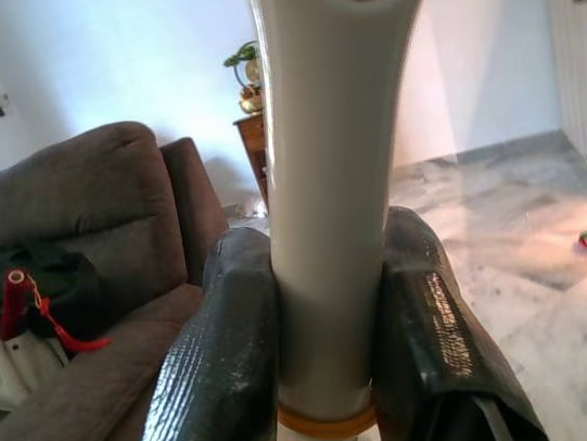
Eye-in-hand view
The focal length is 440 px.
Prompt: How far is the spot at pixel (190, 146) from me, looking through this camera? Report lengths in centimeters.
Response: Maybe 107.3cm.

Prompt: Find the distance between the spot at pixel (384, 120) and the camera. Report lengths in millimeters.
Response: Approximately 65mm.

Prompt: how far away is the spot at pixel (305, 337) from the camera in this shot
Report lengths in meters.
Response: Depth: 0.078m.

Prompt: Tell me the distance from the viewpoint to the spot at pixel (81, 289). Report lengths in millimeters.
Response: Roughly 836mm.

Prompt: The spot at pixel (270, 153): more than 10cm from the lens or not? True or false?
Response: false

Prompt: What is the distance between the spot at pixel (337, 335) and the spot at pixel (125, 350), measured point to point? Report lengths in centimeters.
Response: Roughly 84.3cm in a straight line.

